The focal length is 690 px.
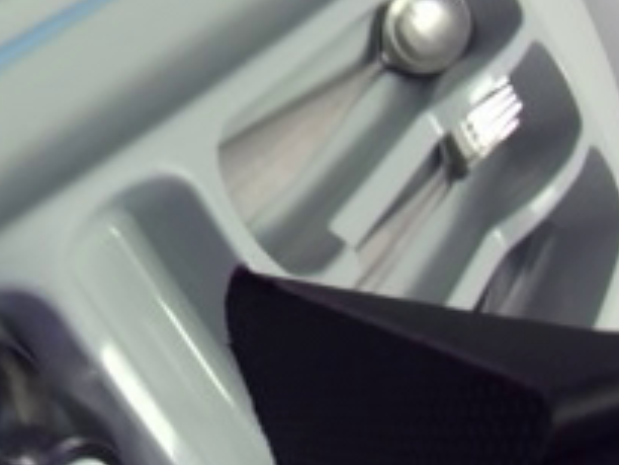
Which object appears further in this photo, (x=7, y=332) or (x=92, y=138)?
(x=92, y=138)

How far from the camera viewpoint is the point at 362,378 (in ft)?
0.266

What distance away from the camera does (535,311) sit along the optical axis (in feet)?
1.164

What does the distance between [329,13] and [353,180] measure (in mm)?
70

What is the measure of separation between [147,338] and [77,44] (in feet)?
0.339

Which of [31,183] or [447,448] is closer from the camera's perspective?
[447,448]

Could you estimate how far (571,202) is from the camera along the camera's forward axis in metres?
0.385

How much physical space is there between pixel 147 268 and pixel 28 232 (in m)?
0.054

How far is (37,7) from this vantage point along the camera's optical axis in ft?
0.693

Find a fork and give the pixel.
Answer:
(477,120)

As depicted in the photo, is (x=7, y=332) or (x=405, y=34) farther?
(x=405, y=34)

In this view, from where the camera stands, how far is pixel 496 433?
0.061 metres

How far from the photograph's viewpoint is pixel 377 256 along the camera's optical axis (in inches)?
11.44

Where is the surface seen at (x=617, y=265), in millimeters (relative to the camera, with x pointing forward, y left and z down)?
(349, -170, 24)

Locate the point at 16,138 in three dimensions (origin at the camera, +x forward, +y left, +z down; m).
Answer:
(0.199, 0.090, -0.029)

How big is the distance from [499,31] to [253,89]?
0.613ft

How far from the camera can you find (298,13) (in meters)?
0.300

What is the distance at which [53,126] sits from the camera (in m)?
0.208
